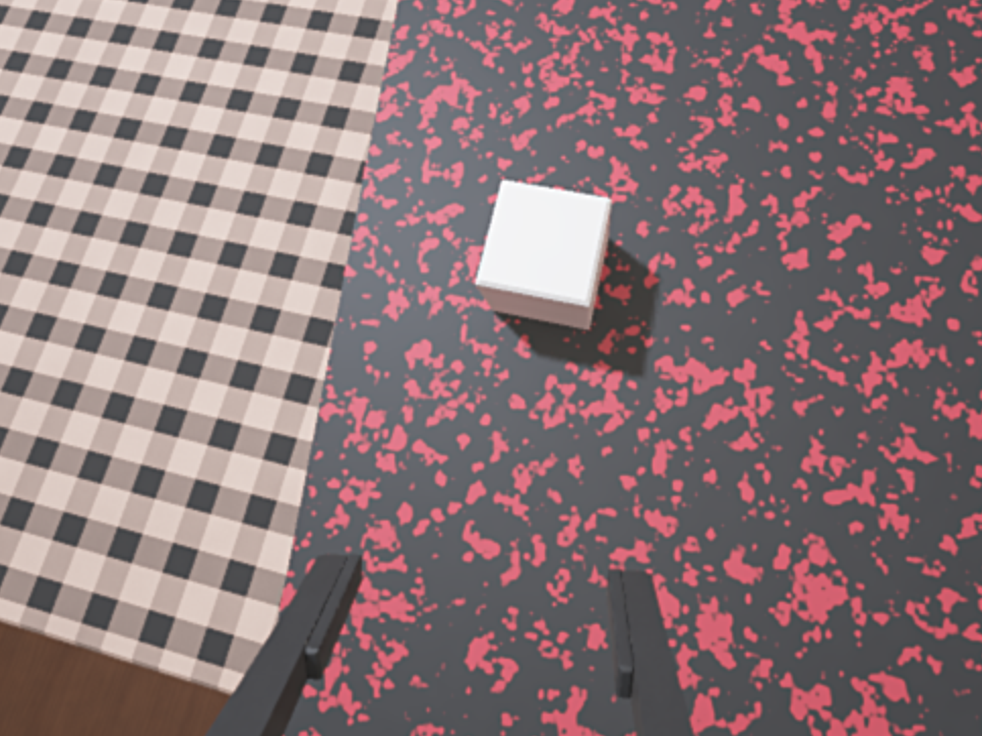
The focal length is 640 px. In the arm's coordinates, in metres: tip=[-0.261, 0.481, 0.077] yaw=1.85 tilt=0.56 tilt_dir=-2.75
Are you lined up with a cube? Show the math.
Cube: pixel (545, 255)
Spot straight below the gripper: (534, 524)
Offset right in the picture ~ 0.003 m
Offset up in the picture ~ 0.086 m
Picture right, in the arm's axes = (cos(yaw), sin(yaw)) = (cos(1.85), sin(1.85)) = (-0.276, 0.961)
Picture up, in the arm's axes = (-sin(yaw), cos(yaw)) = (-0.961, -0.276)
Move = offset right * picture right + offset up * picture up = 0.003 * (-0.276, 0.961) + 0.086 * (-0.961, -0.276) = (-0.083, -0.021) m
New position = tip + move = (-0.261, 0.481) + (-0.083, -0.021) = (-0.344, 0.460) m
Distance to move = sqrt((-0.083)**2 + (-0.021)**2) = 0.086 m
Lined up (within 0.02 m)? 0.086 >= 0.02, so no
